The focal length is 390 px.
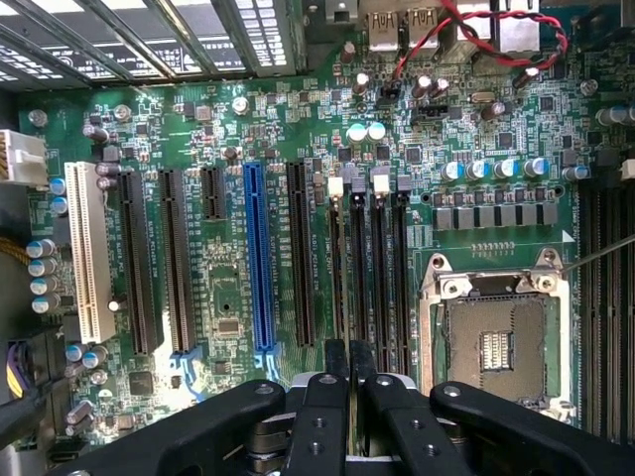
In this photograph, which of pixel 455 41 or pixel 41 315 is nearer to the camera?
pixel 455 41

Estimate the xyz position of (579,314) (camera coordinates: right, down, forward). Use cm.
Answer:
(13.6, 3.7, 19.9)

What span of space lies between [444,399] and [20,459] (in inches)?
8.41

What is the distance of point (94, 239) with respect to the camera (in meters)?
0.19

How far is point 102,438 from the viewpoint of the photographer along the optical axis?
0.20 metres

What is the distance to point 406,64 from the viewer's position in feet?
0.62

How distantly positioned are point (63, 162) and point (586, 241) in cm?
26.5

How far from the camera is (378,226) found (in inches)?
7.59

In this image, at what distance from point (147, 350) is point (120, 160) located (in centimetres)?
9.6

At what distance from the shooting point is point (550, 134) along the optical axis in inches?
7.59

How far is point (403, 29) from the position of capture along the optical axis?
18.2 centimetres

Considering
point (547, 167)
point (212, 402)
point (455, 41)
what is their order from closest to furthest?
point (212, 402) → point (455, 41) → point (547, 167)

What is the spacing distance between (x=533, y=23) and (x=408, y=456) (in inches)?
6.88

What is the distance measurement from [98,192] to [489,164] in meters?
0.19

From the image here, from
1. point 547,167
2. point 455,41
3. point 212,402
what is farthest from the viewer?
point 547,167

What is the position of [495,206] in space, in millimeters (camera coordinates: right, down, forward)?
(88, -18, 192)

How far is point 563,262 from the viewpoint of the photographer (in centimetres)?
19.7

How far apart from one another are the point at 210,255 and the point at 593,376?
0.679ft

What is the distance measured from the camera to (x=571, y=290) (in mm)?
199

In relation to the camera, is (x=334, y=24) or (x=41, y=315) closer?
(x=334, y=24)

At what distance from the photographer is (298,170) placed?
0.622 feet

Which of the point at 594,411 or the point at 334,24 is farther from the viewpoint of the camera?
the point at 594,411

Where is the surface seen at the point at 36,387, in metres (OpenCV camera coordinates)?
(-0.117, 0.060, 0.160)
